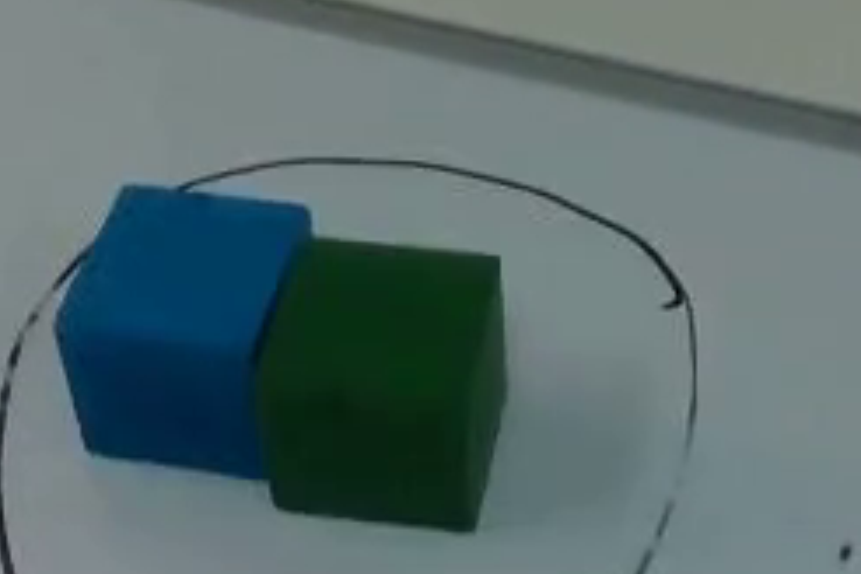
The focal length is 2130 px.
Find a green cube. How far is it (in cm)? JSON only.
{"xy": [386, 337], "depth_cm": 48.7}
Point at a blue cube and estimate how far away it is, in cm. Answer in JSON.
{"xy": [169, 302], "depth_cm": 50.0}
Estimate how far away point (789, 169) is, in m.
0.60
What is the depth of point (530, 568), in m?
0.50
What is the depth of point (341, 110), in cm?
63.1
